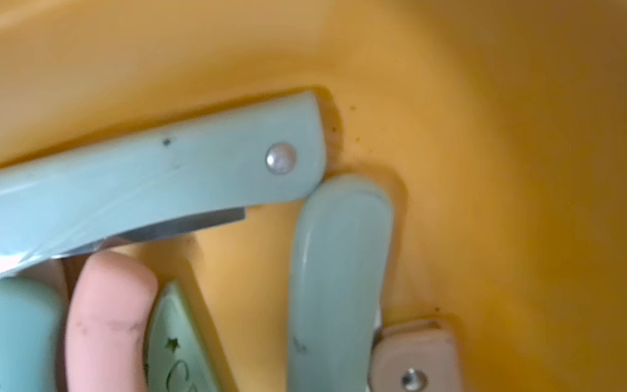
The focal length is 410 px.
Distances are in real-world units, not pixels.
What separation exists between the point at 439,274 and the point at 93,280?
8.2 centimetres

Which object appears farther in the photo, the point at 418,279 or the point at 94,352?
the point at 418,279

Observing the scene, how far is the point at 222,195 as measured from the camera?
8.9 centimetres

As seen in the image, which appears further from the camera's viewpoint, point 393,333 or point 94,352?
point 393,333

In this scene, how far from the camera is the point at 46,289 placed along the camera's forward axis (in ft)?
0.275

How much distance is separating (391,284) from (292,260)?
27mm

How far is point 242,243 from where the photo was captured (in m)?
0.102

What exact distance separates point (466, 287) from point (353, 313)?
0.094ft

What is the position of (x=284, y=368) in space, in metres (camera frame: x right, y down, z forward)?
(-0.008, 0.042, 0.107)

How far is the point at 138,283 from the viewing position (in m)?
0.089

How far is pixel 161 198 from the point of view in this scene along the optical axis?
0.279 feet

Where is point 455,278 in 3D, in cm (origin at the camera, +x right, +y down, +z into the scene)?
(3.3, 1.9, 10.8)

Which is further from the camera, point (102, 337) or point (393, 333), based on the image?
point (393, 333)

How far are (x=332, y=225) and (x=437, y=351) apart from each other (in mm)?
37

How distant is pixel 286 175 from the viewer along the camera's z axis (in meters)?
0.093

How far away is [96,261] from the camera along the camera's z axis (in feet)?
0.283

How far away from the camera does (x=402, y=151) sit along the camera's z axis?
0.331ft

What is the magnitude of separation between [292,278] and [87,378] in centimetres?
5.1

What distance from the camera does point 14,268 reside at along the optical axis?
0.079 m

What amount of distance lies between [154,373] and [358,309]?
0.172 feet

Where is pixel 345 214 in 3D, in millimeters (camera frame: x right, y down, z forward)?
(6, 4, 95)
